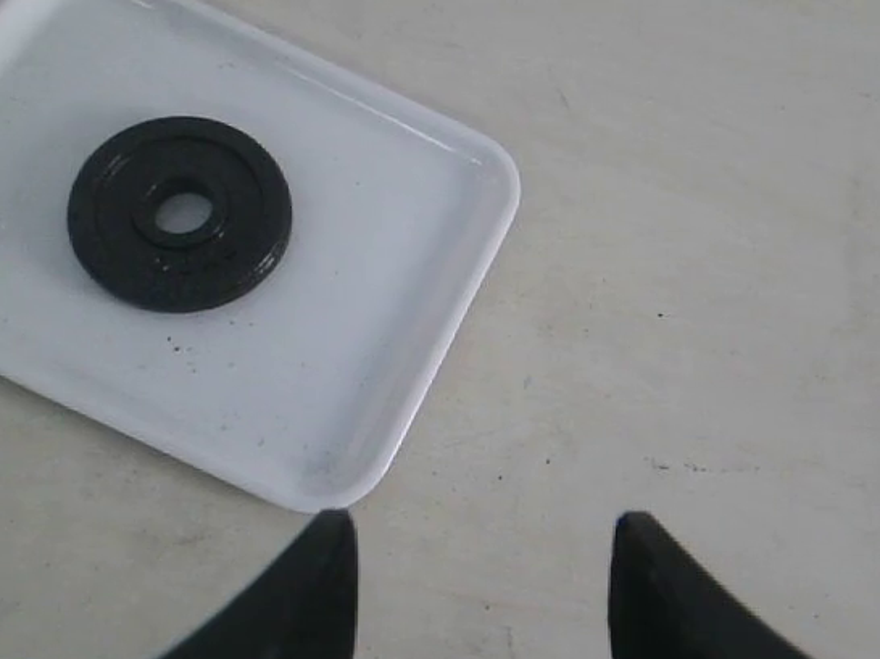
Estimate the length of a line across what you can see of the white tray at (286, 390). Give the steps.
Actual size ~ 19.6 cm
Opposite edges: (104, 421), (281, 42)
Size in the image = sqrt((281 - 104)**2 + (421 - 42)**2) = 418 px
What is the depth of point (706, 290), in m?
0.378
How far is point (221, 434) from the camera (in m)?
0.327
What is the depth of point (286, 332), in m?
0.344
